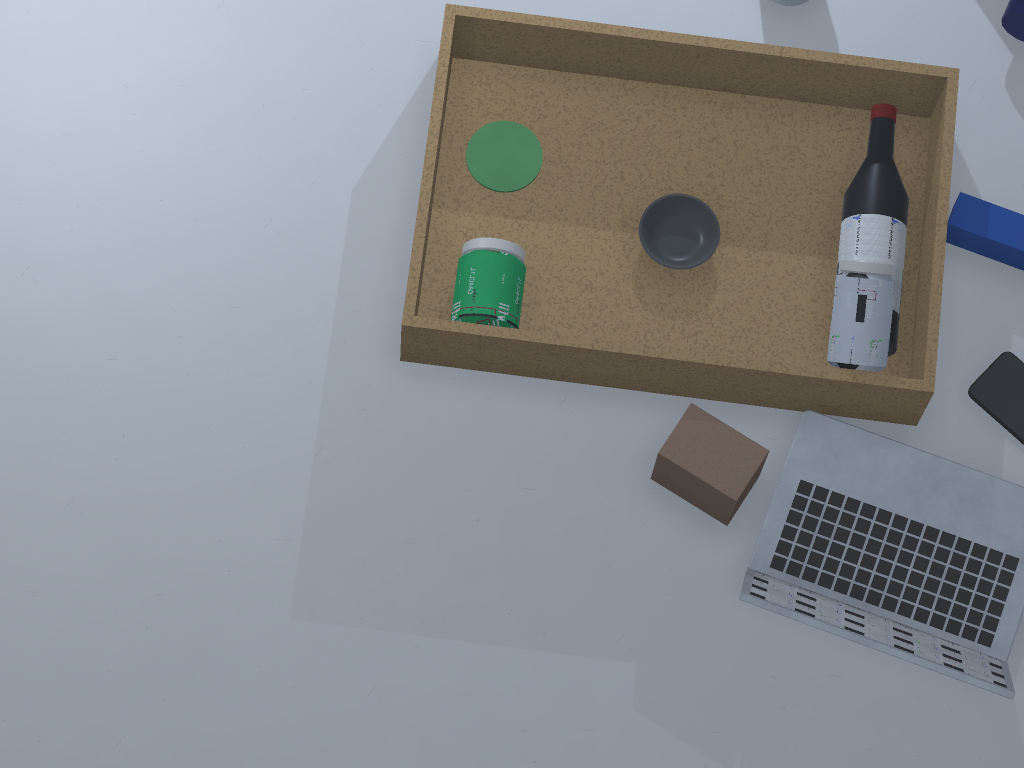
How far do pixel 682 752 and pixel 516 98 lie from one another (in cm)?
80.8

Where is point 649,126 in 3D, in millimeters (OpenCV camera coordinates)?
(163, -305, 3797)

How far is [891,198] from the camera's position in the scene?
3701 mm

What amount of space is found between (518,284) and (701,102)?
1.134 ft

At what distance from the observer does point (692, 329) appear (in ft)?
12.19

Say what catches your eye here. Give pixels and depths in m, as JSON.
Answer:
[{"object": "box", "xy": [709, 464], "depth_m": 3.563}, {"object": "bowl", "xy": [679, 231], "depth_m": 3.751}]

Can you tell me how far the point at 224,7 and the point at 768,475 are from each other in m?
0.86

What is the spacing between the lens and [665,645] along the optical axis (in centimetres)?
359.4

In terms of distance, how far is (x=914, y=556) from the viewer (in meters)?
3.63

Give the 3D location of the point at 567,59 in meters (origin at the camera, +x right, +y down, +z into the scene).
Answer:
(0.066, -0.383, 3.782)

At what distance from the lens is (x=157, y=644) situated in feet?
11.70

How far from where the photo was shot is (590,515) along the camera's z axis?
363.9 centimetres

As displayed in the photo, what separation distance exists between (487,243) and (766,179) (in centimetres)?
36.0

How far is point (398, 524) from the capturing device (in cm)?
362.6

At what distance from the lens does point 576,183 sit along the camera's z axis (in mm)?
3769
